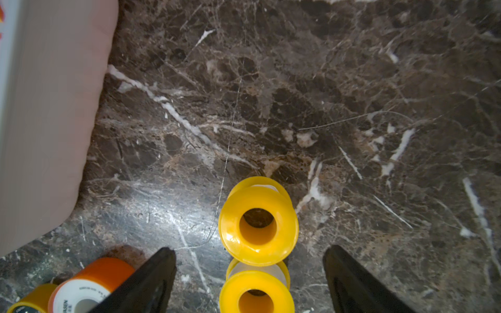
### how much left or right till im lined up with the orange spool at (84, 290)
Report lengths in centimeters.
Left by 13.9 cm.

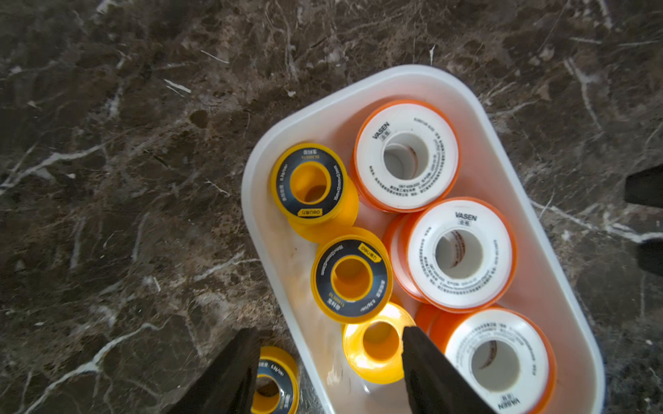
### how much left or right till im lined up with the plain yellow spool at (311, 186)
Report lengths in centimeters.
Left by 1.2 cm.

